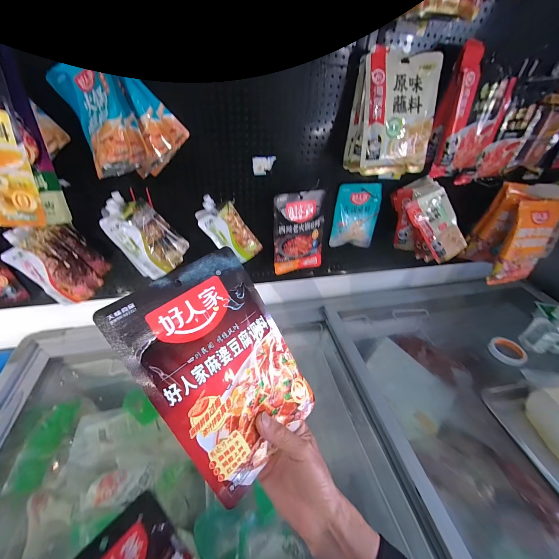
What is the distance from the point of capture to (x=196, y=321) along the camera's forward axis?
0.284m

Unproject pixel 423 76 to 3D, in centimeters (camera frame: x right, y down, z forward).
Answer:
(28.6, -40.3, 51.0)

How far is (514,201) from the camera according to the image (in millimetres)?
704

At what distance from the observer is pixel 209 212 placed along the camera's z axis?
60.3 centimetres

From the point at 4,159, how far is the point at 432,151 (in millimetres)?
826

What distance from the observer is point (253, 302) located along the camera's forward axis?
1.063 feet

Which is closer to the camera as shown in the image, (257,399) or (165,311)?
(165,311)

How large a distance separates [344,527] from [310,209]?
0.601m

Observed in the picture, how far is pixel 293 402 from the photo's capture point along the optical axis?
0.330m

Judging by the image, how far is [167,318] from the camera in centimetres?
26.8

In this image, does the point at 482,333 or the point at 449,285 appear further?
the point at 482,333

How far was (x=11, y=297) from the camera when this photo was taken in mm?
638

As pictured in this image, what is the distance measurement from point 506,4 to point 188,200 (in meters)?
0.811

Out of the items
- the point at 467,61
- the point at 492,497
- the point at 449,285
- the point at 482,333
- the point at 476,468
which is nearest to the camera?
the point at 467,61

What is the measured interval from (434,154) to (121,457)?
1040mm

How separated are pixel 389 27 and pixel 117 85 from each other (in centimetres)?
51.1

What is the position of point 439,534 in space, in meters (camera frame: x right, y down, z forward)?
(0.291, 0.464, 0.465)

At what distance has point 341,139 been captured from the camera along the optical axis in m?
0.607

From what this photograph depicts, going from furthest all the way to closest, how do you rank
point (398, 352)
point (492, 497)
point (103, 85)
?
point (398, 352)
point (492, 497)
point (103, 85)

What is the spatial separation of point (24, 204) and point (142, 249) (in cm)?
19.1

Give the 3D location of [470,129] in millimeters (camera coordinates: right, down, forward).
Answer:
(432, -340, 579)

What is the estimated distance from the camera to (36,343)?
719 millimetres

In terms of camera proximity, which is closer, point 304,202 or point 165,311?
point 165,311
